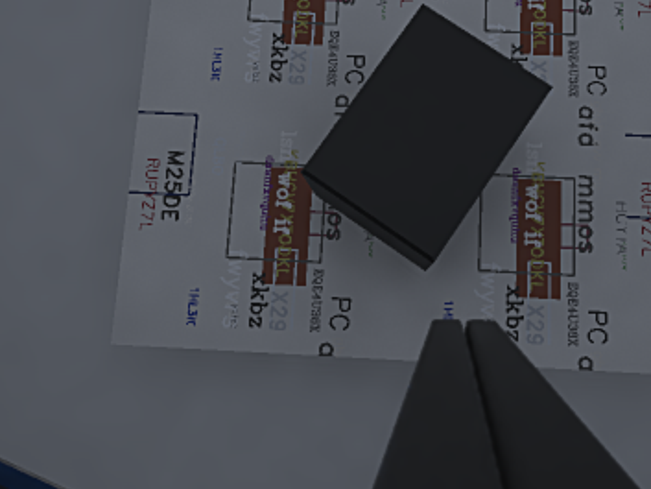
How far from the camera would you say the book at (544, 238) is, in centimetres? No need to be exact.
Maybe 22 cm.
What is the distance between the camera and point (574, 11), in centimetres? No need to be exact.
23 cm, roughly.
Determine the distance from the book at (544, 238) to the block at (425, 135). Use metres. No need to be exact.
Roughly 0.07 m in a straight line.
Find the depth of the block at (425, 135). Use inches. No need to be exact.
7 in, roughly.
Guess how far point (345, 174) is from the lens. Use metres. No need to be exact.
About 0.19 m from the camera.
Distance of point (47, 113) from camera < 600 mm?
Yes
